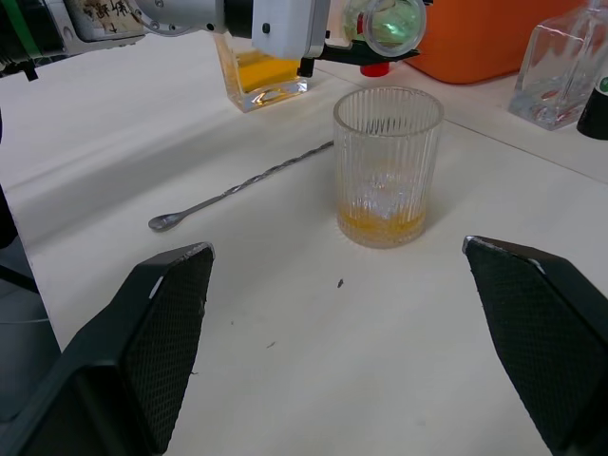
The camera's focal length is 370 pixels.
Query: From where this photo was taken, how far away is point (x=157, y=322)?
Result: Somewhere near 6.7 centimetres.
Query: Looking at this photo, is the square bottle at (x=257, y=74) farther from the camera than point (x=338, y=226)? True or false?
Result: true
Query: Verify: point (x=579, y=186) has smaller depth from the camera than point (x=541, y=323). True or false?
Result: false
Query: Which one is more in the foreground, point (x=279, y=254) or point (x=492, y=290)?
Result: Point (x=492, y=290).
Query: Depth of point (x=298, y=334) from the viewer?
Result: Approximately 22.6 centimetres.
